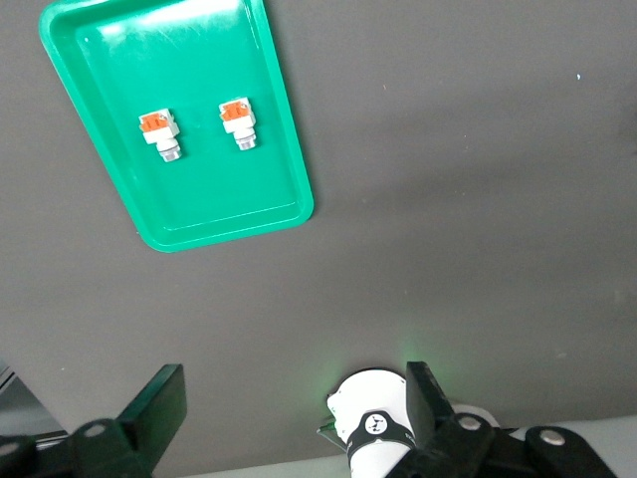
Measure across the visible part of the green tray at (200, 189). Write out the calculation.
Physical size ≈ 26.4 cm
Edge pixels: (89, 135), (284, 85)
Size in pixels = sqrt((284 - 89)^2 + (135 - 85)^2) = 201 px
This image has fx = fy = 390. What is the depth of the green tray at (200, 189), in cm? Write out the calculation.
Depth = focal length * physical size / size in pixels = 390 * 26.4 / 201 = 51.2 cm
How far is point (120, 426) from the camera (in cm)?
11.1
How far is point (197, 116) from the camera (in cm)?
51.8
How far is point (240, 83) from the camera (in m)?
0.498
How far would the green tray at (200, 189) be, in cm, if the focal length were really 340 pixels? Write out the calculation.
Depth = focal length * physical size / size in pixels = 340 * 26.4 / 201 = 44.7 cm
